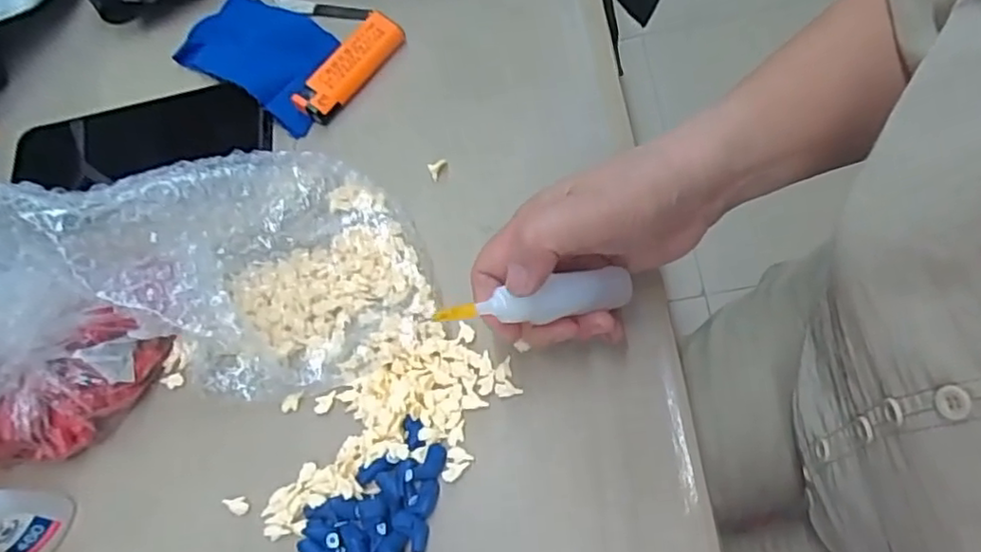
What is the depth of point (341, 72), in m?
0.394
